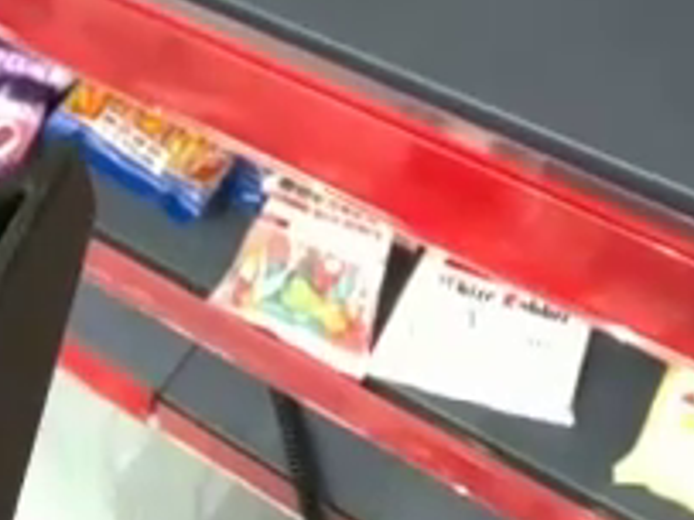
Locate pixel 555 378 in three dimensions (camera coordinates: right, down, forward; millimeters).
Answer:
(127, 72, 679)

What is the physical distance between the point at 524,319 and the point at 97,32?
383 millimetres

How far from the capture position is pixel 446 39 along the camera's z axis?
317 millimetres

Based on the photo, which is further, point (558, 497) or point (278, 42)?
point (558, 497)

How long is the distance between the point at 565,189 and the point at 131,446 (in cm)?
107.6

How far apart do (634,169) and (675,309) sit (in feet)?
0.123

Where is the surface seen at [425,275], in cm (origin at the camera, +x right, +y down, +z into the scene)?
(5.0, 1.0, 71.6)

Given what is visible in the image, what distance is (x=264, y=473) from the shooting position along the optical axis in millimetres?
1168

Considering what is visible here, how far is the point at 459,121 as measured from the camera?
30.2cm

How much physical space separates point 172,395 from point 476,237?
0.938 metres

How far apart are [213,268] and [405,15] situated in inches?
19.20

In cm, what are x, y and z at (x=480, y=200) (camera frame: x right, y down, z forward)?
(3.7, -1.6, 30.5)

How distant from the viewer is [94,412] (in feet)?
4.353

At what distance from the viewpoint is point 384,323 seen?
0.736m

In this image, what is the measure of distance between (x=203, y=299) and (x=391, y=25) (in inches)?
19.27

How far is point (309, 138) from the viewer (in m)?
0.336

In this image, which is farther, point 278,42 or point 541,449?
point 541,449

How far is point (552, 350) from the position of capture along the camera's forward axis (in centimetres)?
68.0

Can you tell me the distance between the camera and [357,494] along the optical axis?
1.111m

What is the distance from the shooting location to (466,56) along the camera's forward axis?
313mm
